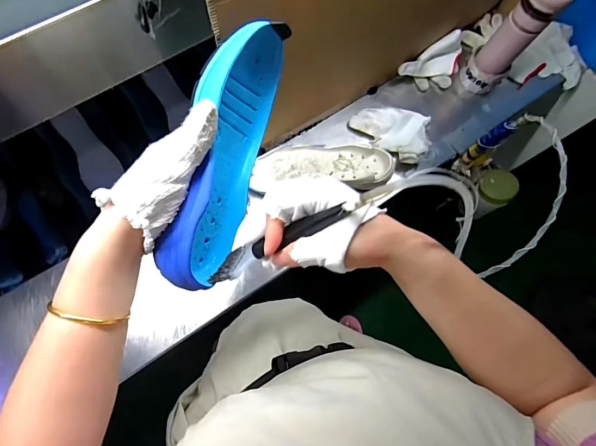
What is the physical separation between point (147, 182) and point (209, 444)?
0.631ft

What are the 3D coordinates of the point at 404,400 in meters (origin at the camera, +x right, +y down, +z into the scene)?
(0.070, 0.117, 0.244)

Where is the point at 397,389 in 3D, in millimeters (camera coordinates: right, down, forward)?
(68, 114, 253)

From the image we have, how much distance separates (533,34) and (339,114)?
0.379m

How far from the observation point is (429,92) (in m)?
0.824

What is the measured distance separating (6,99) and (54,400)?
711 mm

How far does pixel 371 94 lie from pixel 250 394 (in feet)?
2.283

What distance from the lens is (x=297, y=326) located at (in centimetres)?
43.6

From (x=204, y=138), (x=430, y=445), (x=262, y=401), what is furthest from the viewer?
(x=204, y=138)

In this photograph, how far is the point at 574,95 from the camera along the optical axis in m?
0.932

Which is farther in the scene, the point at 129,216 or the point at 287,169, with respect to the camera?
the point at 287,169

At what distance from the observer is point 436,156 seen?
0.776 m

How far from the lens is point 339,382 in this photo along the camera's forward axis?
0.270 meters

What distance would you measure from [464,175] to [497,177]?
6.6cm

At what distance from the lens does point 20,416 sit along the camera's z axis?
0.255 metres

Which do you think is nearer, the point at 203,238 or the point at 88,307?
the point at 88,307

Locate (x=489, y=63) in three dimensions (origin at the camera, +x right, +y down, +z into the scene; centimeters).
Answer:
(39.1, -32.8, 75.0)

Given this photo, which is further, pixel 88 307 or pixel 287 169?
pixel 287 169

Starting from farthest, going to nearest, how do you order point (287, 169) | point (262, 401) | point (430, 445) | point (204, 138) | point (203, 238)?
point (287, 169) > point (203, 238) > point (204, 138) > point (262, 401) > point (430, 445)

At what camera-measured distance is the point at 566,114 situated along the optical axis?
3.223ft

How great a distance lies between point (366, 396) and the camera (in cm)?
24.8

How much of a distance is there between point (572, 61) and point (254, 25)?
2.948 ft

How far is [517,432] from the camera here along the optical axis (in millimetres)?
228
